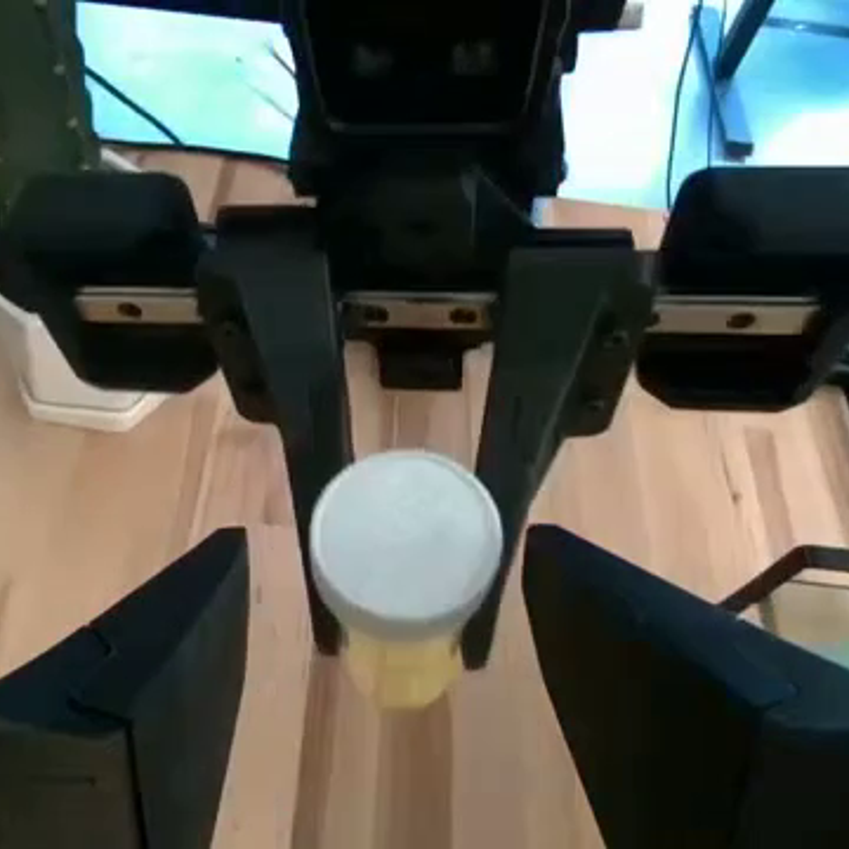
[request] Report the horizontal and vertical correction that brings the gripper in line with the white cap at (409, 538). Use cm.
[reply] 0.1 to the right, 0.4 up
